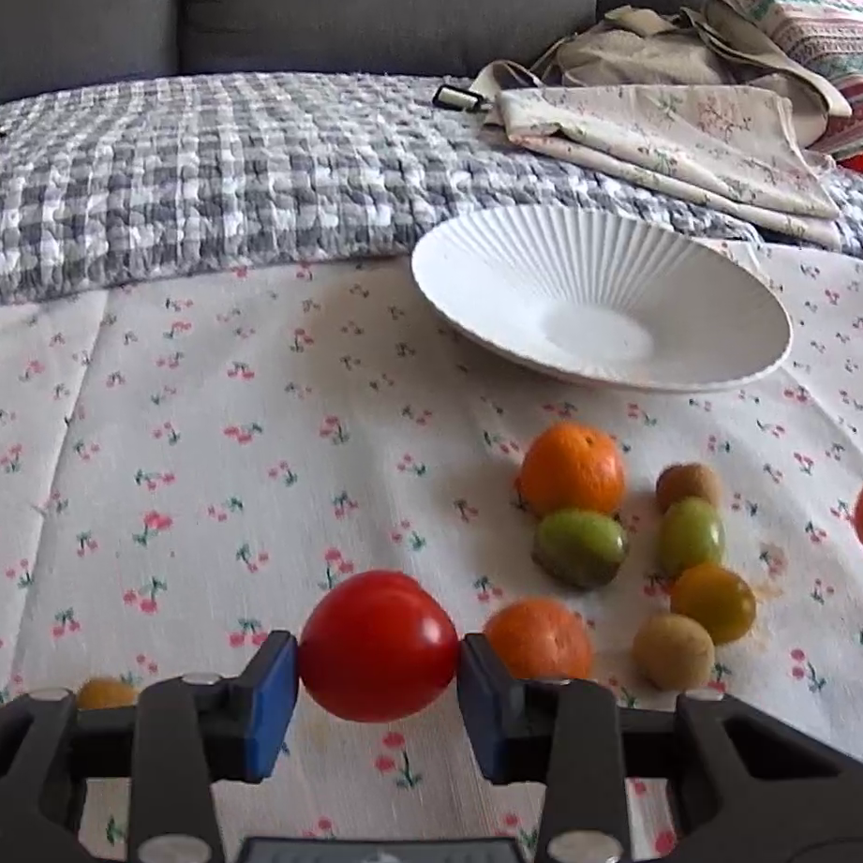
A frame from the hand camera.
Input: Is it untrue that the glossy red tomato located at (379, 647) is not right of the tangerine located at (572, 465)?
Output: no
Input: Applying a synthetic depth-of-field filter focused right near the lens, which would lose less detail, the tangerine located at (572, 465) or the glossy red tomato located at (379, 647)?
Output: the glossy red tomato
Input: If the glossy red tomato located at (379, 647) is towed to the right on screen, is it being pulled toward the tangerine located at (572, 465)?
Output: yes
